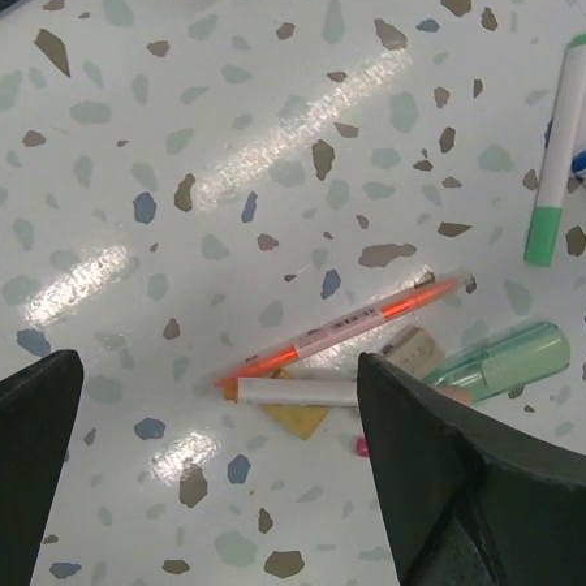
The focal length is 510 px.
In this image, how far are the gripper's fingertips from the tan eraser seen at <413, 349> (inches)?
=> About 5.8 in from the tan eraser seen at <413, 349>.
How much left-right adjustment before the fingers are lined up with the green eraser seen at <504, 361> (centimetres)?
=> 14.3 cm to the right or so.
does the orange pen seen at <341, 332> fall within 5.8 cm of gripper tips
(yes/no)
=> No.
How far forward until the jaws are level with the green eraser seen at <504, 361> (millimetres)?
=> 60 mm more.
